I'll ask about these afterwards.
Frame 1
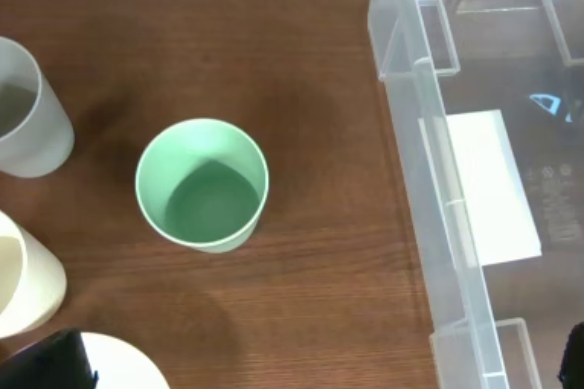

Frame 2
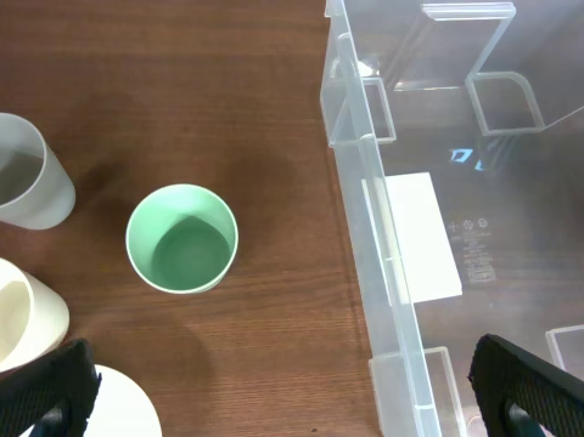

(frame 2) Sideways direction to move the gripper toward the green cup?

Left.

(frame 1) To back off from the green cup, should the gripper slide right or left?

Right.

